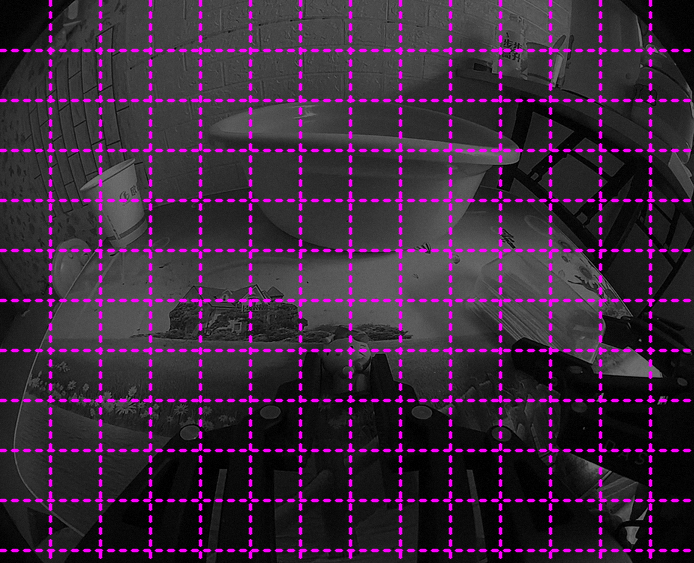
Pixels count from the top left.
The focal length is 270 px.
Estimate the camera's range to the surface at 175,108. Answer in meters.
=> Maybe 0.462 m.
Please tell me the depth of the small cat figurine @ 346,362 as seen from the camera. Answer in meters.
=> Looks like 0.113 m.
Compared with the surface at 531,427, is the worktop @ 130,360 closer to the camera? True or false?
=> false
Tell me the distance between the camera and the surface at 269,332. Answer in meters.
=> It's about 0.145 m away.
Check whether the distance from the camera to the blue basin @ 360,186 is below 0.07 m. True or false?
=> false
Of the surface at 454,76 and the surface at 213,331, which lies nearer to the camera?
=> Looks like the surface at 213,331.
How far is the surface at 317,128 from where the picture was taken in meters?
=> The surface at 317,128 sits about 0.273 m away.
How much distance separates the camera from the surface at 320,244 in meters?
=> I'd estimate 0.187 m.
